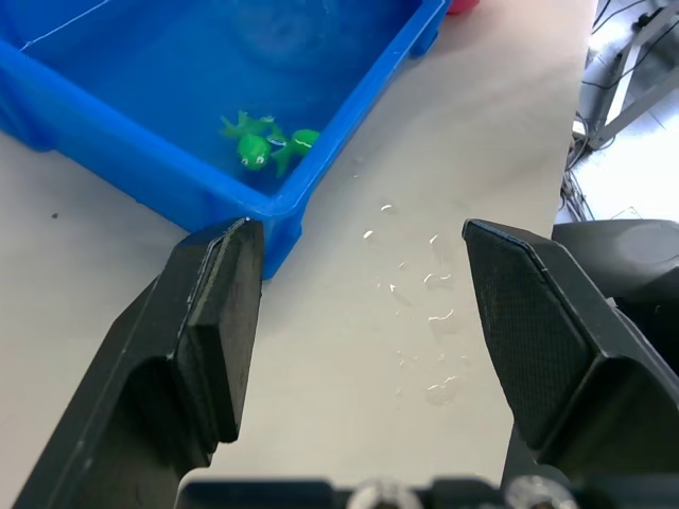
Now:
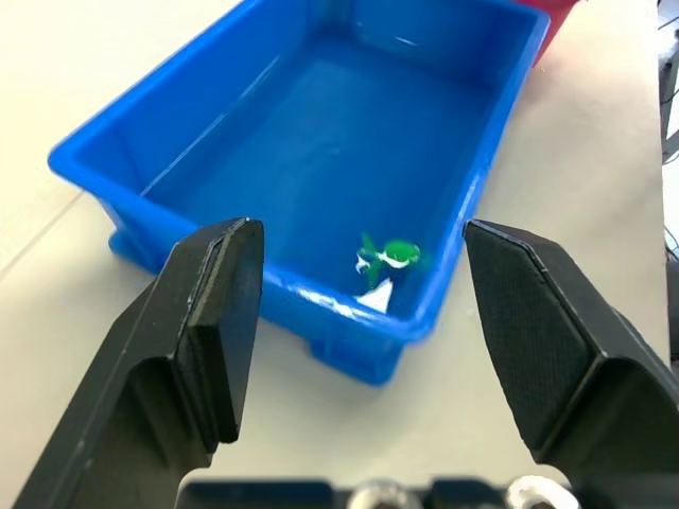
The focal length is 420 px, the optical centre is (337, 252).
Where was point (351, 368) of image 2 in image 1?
hidden
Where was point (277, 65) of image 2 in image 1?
out of view
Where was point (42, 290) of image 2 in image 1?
out of view
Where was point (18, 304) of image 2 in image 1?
out of view
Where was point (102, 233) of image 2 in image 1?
out of view
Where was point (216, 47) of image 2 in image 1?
out of view
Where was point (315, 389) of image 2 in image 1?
hidden
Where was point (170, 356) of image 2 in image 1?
on the gripper
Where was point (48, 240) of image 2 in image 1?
out of view
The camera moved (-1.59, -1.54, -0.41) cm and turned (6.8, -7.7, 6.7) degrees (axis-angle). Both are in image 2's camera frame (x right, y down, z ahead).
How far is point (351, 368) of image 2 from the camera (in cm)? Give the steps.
In image 1: hidden, so can't triangulate
Depth ≈ 19.7 cm
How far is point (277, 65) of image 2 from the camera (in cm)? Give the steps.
In image 1: out of view, so can't triangulate
Depth ≈ 30.3 cm
